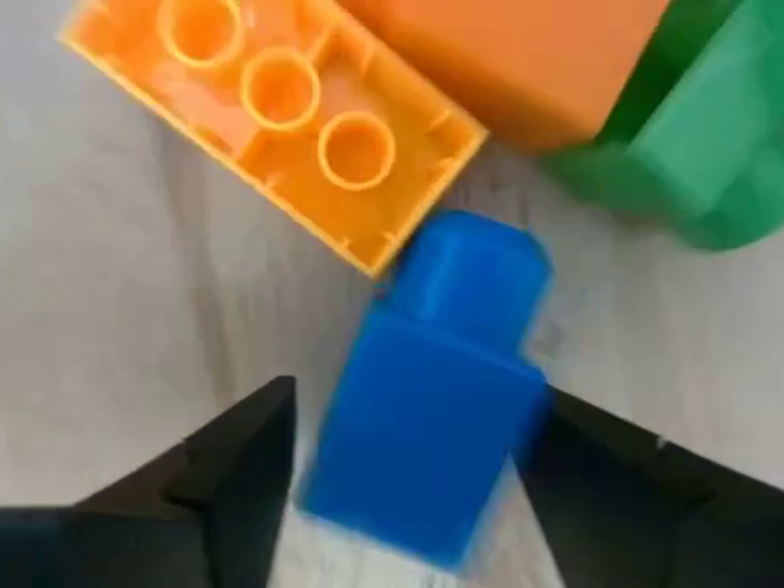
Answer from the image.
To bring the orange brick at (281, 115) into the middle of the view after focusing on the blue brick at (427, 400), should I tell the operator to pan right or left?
left

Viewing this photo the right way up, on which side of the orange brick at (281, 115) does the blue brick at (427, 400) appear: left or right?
right

